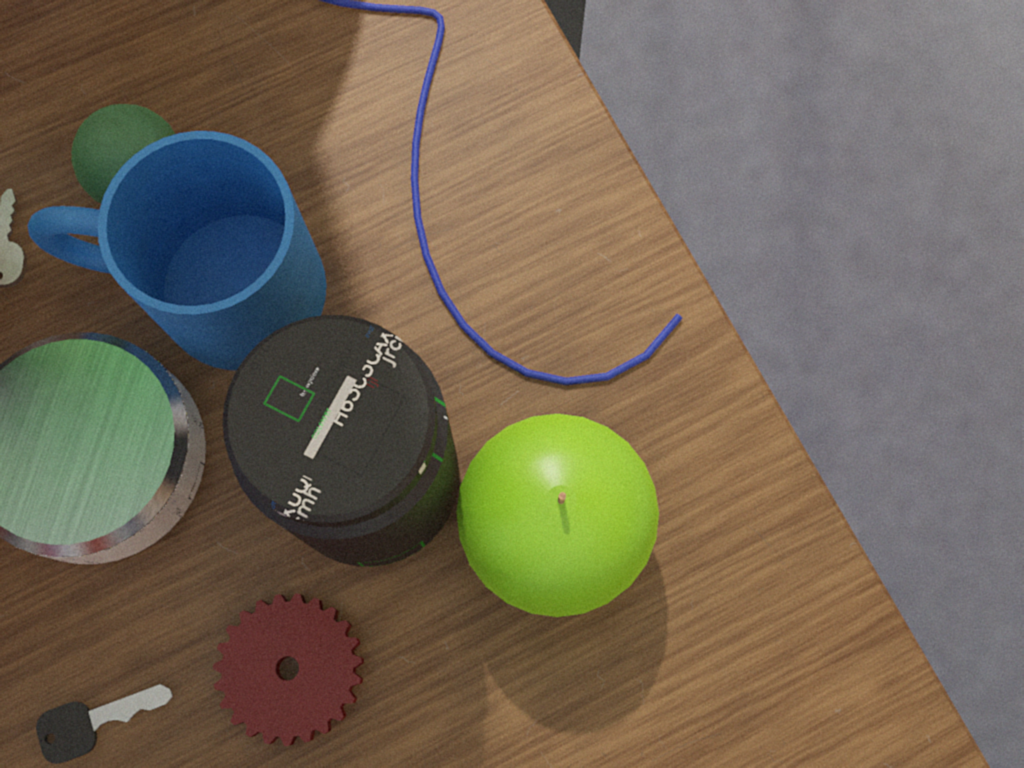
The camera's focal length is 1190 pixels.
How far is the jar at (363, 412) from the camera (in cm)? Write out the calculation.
Actual span: about 6.8 cm
Endpoints: (285, 528), (408, 347)
Span in pixels = sqrt((408 - 285)^2 + (528 - 347)^2) = 219 px
Distance = focal length * actual span / span in pixels = 1190 * 6.8 / 219 = 36.9 cm
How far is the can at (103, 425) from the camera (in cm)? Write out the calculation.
Actual span: about 8.5 cm
Endpoints: (103, 334), (103, 562)
Span in pixels = 562 - 334 = 228 px
Distance = focal length * actual span / span in pixels = 1190 * 8.5 / 228 = 44.4 cm
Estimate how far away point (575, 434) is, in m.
0.41
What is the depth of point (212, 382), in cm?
48.0
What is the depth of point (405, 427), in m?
0.36
